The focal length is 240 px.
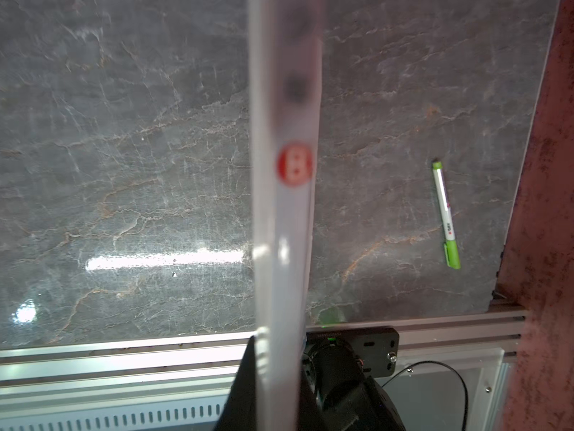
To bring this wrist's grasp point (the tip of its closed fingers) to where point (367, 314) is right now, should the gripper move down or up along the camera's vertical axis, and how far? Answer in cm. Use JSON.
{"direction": "down", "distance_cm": 7.8}

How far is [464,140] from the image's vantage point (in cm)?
32.3

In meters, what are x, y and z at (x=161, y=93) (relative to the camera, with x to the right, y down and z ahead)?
(-0.130, -0.118, 0.238)

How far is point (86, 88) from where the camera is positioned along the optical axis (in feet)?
0.73

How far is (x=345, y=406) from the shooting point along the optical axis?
22.3cm

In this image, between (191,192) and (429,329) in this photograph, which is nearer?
(191,192)

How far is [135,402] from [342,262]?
31.8 cm

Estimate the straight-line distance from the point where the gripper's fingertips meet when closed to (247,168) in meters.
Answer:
0.20

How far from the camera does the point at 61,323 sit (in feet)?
0.86

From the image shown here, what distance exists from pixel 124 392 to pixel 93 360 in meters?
0.06

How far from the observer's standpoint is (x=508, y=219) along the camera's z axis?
362mm

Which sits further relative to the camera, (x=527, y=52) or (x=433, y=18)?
(x=527, y=52)

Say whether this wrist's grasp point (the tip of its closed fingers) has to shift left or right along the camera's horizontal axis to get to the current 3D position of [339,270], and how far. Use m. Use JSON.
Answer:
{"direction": "right", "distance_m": 0.074}

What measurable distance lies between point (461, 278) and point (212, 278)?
1.135ft

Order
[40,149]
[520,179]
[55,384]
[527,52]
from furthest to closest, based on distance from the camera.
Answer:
[520,179] → [527,52] → [55,384] → [40,149]

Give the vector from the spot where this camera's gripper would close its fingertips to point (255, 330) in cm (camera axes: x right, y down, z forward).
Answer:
(-3.5, 9.1, 22.2)

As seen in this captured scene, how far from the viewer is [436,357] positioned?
0.39m

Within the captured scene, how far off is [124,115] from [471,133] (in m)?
0.41

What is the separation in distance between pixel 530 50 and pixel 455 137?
5.02 inches

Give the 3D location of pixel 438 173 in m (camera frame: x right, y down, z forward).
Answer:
(0.188, -0.049, 0.319)

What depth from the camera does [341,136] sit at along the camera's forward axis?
0.946 feet

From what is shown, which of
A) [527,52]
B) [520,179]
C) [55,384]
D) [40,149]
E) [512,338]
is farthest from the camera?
[512,338]

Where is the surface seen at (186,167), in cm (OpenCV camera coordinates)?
(-11.2, -4.9, 25.8)

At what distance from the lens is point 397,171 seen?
31.3 centimetres

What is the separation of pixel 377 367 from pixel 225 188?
12.47 inches

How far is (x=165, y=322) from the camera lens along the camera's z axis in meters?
0.29

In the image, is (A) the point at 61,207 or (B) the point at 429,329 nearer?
(A) the point at 61,207
